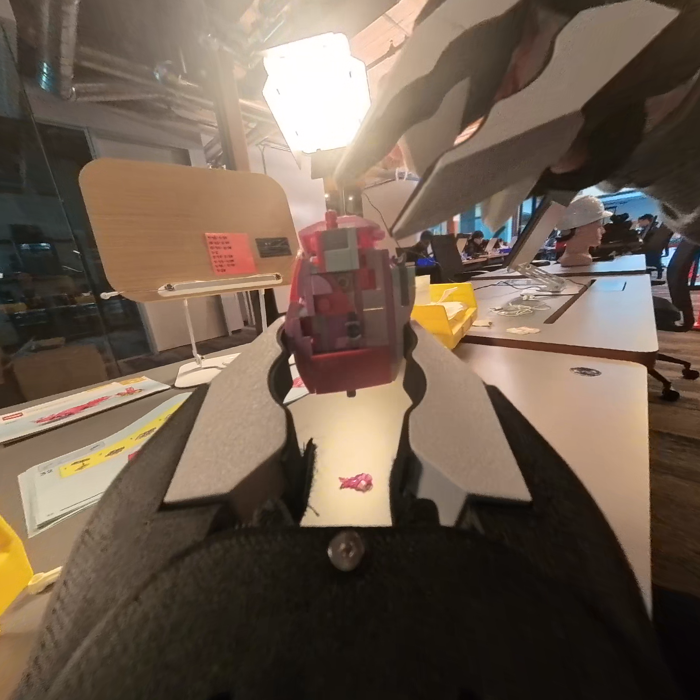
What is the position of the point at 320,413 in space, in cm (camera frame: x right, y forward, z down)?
(-3.7, 36.9, 8.0)

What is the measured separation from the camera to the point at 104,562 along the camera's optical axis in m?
0.052

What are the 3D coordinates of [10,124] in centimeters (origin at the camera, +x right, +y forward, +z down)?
(-337.9, 291.9, -224.5)

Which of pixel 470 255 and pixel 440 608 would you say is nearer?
pixel 440 608

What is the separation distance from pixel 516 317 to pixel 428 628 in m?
0.824

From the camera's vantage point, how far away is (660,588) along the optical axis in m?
0.243

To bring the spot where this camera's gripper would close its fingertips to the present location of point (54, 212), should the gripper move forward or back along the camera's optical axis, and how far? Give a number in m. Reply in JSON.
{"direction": "forward", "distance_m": 3.327}

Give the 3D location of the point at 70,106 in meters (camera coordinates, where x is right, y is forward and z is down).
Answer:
(-2.697, 2.835, -2.352)

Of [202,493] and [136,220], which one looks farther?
[136,220]

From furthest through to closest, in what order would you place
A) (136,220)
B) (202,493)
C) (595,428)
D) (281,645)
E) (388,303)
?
(136,220) > (595,428) > (388,303) > (202,493) > (281,645)

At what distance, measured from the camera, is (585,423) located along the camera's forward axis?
30.1 cm

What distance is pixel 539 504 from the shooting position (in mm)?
61

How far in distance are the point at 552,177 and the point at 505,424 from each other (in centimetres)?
12.4

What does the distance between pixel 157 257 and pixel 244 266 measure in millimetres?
141

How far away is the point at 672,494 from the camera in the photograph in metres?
0.996

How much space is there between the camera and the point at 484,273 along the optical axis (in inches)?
78.00

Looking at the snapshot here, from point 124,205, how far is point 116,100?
404.8 centimetres

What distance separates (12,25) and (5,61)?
558mm

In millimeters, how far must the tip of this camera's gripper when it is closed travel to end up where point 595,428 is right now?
296

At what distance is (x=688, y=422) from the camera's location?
135.1cm

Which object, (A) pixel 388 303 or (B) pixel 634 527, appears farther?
(B) pixel 634 527

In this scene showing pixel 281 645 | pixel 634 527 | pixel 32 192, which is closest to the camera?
pixel 281 645

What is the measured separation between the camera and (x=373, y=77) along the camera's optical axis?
3984 mm

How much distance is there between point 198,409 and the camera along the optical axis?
0.083 metres

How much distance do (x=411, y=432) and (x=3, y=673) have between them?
0.240 metres

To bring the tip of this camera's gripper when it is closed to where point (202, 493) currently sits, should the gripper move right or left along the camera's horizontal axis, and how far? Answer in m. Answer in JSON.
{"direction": "left", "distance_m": 0.031}

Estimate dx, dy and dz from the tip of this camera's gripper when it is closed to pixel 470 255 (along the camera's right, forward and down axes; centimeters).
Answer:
(199.1, 468.6, -153.8)
